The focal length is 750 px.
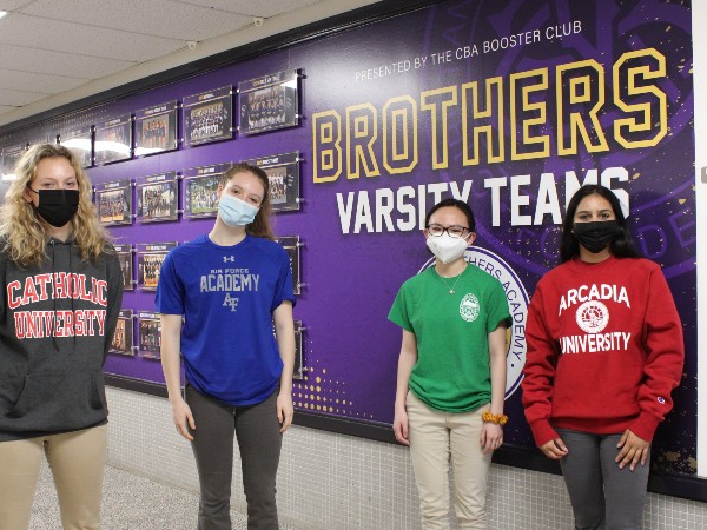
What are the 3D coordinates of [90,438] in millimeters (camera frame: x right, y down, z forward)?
(-756, 499, 2123)

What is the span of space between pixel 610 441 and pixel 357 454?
4.64 feet

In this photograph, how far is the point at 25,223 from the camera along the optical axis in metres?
2.11

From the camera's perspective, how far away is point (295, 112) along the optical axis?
12.3 feet

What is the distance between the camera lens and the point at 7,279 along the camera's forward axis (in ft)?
6.72

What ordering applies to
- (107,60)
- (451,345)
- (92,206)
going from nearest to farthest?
(92,206) < (451,345) < (107,60)

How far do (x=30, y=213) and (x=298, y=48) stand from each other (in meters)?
1.99

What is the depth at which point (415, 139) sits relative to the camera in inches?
127

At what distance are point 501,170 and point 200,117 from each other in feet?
6.83

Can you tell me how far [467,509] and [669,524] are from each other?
2.15ft

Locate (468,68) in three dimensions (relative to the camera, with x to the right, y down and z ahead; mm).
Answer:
(457, -783, 3042)

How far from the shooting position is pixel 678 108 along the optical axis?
2509mm

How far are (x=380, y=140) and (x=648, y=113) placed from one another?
1179 mm

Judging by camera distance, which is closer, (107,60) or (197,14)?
(197,14)

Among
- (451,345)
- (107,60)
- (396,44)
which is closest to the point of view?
(451,345)

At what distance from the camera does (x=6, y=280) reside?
2045 millimetres

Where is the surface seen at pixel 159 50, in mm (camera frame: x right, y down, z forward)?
(-1153, -1278, 4434)

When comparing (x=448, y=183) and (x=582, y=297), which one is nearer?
(x=582, y=297)

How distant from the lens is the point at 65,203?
216 centimetres

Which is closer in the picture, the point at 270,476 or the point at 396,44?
the point at 270,476

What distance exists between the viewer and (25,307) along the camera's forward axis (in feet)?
6.72

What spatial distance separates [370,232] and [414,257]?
11.1 inches

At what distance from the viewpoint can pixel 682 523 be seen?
2.51 m
